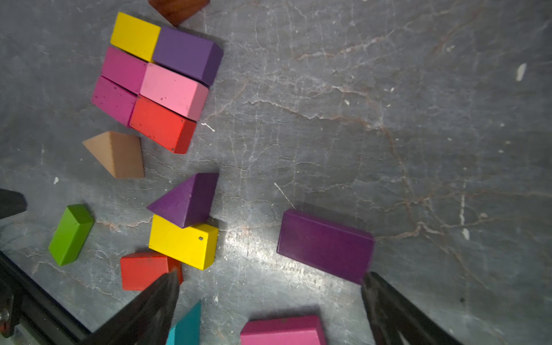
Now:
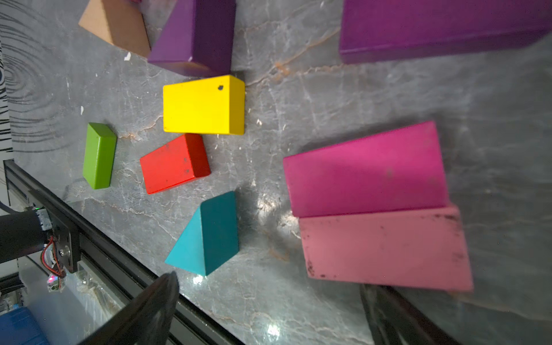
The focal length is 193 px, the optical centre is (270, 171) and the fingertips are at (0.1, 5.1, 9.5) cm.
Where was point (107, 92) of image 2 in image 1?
[91, 179]
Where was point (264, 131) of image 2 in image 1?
[228, 266]
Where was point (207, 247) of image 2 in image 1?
out of view
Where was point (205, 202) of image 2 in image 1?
[180, 322]
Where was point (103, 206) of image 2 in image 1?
[63, 276]
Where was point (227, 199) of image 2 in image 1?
[196, 309]
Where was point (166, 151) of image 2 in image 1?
[148, 262]
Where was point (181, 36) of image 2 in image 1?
[179, 213]
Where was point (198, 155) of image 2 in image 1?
[175, 267]
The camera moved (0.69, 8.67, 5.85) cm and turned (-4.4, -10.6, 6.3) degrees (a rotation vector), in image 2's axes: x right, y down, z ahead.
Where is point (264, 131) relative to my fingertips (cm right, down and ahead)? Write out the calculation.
Same point in image 1: (228, 266)
Lens distortion: small, but non-square pixels can throw off triangulation
Estimated depth ≈ 11.6 cm
Right of the camera ≈ -0.3 cm
Down from the camera ≈ -2.2 cm
From the fingertips = (right, down, depth) − fingertips = (-0.3, -2.2, 11.6) − (0.1, 5.1, 9.5) = (-0.4, -7.3, 2.1) cm
Between the fingers? no
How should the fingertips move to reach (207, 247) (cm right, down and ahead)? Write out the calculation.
Same point in image 1: out of view, so can't triangulate
Estimated depth ≈ 11.1 cm
Right of the camera ≈ -3.6 cm
Down from the camera ≈ 4.1 cm
From the fingertips = (right, down, depth) − fingertips = (-3.6, 4.1, 11.1) − (0.1, 5.1, 9.5) = (-3.7, -1.0, 1.6) cm
Between the fingers? no
